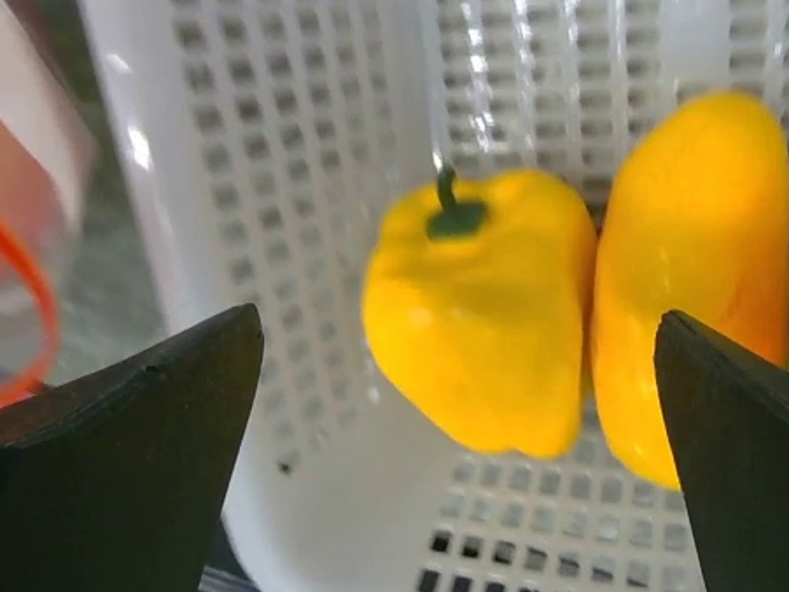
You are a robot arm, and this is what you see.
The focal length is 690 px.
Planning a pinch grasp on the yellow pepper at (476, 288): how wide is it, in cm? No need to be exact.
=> About 6 centimeters
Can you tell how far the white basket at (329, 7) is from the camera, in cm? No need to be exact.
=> About 20 centimeters
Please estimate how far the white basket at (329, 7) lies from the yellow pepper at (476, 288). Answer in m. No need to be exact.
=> About 0.09 meters
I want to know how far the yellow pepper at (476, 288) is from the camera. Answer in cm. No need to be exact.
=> About 19 centimeters
